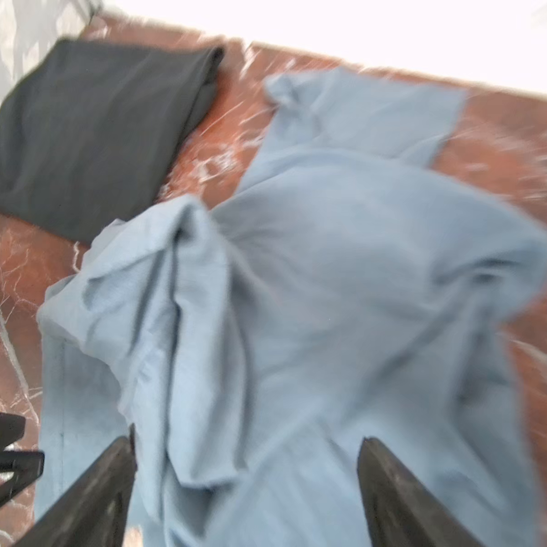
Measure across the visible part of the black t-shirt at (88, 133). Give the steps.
Real size ≈ 25.0 cm
Endpoints: (34, 225), (142, 45)
Size in the image = √((142 − 34)² + (225 − 45)²) = 210 px
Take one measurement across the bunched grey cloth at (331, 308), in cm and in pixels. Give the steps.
Real size ≈ 34.5 cm
Endpoints: (42, 304), (519, 311)
Size in the image = √((519 − 42)² + (311 − 304)²) = 477 px
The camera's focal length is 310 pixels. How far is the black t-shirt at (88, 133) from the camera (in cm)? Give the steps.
Depth = focal length × real size ÷ size in the image = 310 × 25.0 ÷ 210 = 36.9 cm
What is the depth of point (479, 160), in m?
0.263
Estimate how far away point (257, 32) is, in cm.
38.6
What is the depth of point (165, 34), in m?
0.427
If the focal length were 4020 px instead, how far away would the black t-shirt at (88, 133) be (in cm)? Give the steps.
Depth = focal length × real size ÷ size in the image = 4020 × 25.0 ÷ 210 = 478.6 cm
